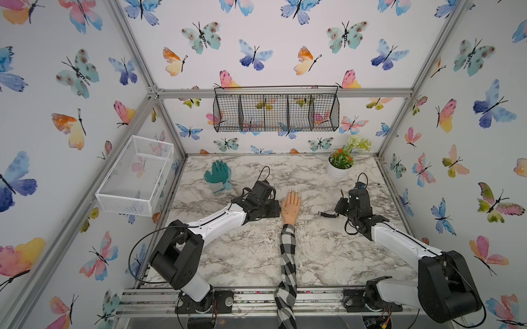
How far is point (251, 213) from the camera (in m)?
0.638
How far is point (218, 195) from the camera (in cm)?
105.3
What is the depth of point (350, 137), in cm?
103.4
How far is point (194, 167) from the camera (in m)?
1.176
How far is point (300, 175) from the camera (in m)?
1.142
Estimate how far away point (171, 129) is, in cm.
109.2
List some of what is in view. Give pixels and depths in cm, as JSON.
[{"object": "black white plaid sleeve", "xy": [288, 285], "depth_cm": 74.5}, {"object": "green rubber glove", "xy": [221, 172], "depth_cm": 114.1}, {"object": "potted plant white pot", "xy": [341, 160], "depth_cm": 99.8}]
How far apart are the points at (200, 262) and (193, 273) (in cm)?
40.6
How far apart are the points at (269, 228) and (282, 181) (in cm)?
28.2
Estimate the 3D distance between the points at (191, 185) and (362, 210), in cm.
83.9
